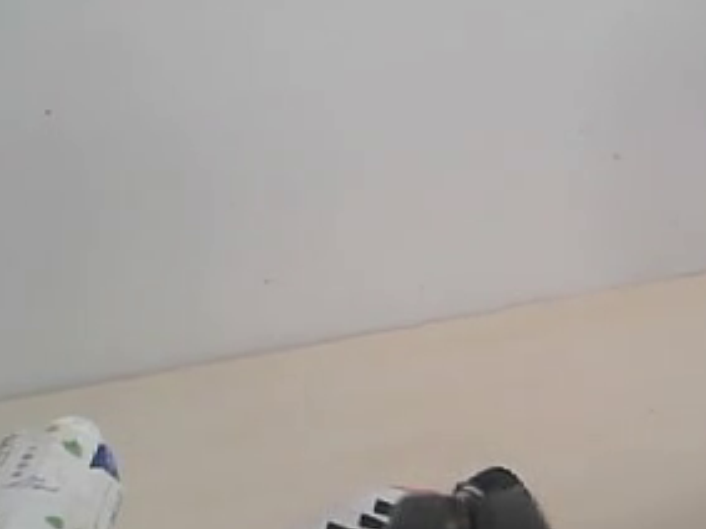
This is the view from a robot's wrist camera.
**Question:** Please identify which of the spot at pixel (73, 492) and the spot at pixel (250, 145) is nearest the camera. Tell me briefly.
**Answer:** It's the spot at pixel (73, 492).

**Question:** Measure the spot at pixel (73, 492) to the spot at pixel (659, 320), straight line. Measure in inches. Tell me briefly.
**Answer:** My estimate is 11.9 inches.

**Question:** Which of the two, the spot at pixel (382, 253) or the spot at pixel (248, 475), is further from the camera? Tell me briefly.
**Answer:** The spot at pixel (382, 253) is the more distant one.

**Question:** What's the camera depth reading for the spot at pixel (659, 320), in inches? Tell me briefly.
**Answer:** Around 24.6 inches.

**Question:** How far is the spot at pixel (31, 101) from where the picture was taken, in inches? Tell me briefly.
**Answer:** Approximately 25.1 inches.

